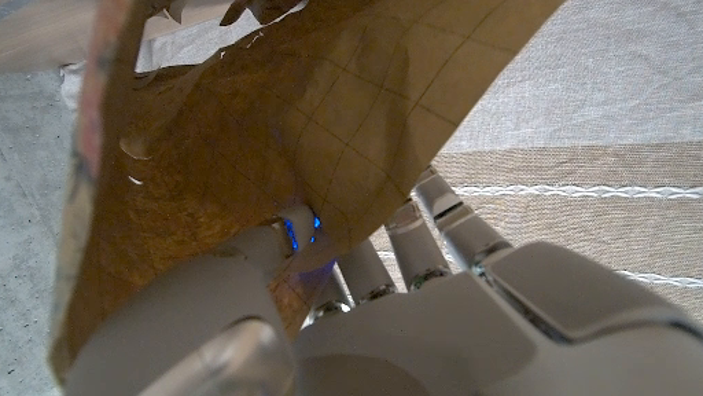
Question: Need depth of the surface at column 665, row 17 from the camera.
Answer: 329 mm.

Question: The surface at column 392, row 165 — depth?
Answer: 123 mm.

Question: Compute the depth difference, the surface at column 36, row 73 minus the surface at column 427, row 98.
Answer: 581 mm.

Question: Can you tell me whether the surface at column 659, row 10 or the surface at column 589, row 205 is closer to the camera?
Answer: The surface at column 659, row 10.

Question: The surface at column 36, row 73 and the surface at column 453, row 81: distance?
Answer: 991 mm.

Question: How far is the surface at column 589, row 205 from the surface at column 659, row 10?
Answer: 197 mm.

